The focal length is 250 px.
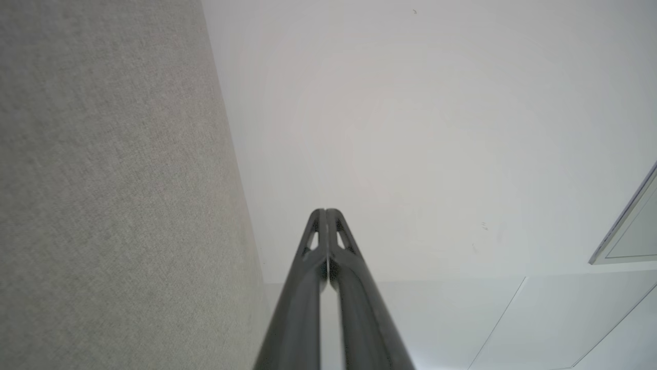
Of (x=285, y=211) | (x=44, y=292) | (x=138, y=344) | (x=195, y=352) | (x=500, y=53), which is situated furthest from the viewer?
(x=285, y=211)

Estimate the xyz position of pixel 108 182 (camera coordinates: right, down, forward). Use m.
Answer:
(-0.144, 0.005, 0.164)

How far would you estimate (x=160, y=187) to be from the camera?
8.46 inches

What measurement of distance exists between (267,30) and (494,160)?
0.564m

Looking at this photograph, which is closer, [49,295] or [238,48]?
[49,295]

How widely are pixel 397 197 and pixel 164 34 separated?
0.565 m

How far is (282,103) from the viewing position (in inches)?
21.77

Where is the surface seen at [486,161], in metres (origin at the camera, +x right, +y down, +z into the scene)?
(0.370, -0.034, 0.584)

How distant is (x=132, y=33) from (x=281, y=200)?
52.2 cm

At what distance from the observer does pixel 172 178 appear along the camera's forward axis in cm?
23.0

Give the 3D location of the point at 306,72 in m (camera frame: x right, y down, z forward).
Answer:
(-0.043, -0.211, 0.520)

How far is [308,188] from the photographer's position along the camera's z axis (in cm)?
65.6

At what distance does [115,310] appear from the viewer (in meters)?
0.166

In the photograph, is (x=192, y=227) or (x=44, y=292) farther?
(x=192, y=227)

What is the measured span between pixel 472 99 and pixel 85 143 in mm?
595

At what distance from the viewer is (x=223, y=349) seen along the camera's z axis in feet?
1.044

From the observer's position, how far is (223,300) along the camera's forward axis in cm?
32.5

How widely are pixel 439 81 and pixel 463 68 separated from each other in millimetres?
48

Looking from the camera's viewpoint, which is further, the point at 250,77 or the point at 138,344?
the point at 250,77

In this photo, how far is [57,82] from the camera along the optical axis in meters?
0.133

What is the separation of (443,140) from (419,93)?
0.123 m

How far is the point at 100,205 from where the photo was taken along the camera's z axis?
0.157 m

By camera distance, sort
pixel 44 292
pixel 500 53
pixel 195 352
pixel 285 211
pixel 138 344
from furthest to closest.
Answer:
pixel 285 211
pixel 500 53
pixel 195 352
pixel 138 344
pixel 44 292
